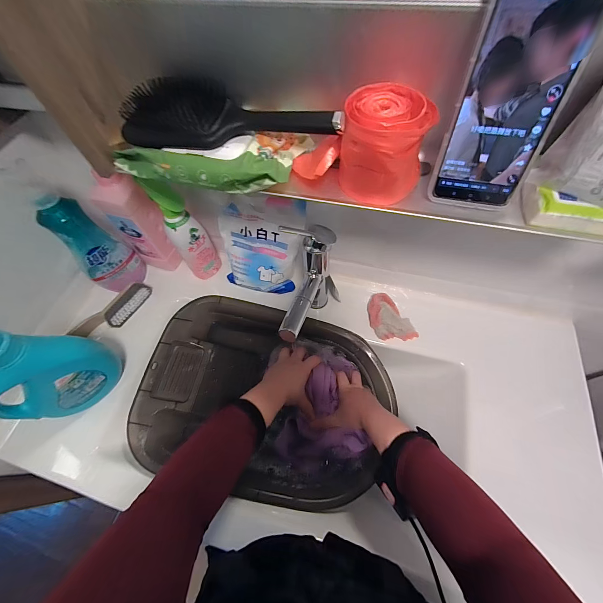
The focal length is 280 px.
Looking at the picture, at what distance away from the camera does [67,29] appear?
28.3 cm

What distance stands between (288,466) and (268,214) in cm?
46.3

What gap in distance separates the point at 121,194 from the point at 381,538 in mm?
741

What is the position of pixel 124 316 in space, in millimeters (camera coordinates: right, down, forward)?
(-378, 32, 593)

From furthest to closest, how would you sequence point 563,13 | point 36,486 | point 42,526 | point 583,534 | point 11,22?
1. point 42,526
2. point 36,486
3. point 583,534
4. point 11,22
5. point 563,13

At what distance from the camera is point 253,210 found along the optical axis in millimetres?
497

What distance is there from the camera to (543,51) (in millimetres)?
216

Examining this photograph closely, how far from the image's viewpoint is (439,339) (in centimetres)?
59.9

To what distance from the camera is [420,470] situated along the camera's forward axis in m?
0.33

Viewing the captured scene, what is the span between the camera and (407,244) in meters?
0.62

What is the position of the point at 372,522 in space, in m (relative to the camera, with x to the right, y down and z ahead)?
(0.124, 0.385, 0.485)

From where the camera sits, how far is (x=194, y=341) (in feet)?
1.87

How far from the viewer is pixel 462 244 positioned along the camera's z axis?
0.55 meters

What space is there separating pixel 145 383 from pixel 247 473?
0.25 metres

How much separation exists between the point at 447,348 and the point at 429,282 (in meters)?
0.14

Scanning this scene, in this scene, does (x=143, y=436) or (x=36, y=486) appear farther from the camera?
(x=36, y=486)

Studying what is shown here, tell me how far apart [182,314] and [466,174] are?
53.7 cm

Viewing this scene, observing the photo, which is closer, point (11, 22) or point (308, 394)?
point (11, 22)

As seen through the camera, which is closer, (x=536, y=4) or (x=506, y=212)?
(x=536, y=4)

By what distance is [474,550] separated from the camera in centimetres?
26.1

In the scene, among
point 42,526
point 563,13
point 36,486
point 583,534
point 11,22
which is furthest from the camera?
point 42,526

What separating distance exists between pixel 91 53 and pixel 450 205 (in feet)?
1.40

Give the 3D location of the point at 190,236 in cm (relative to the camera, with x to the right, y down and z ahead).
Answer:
(-21.3, -12.5, 53.3)
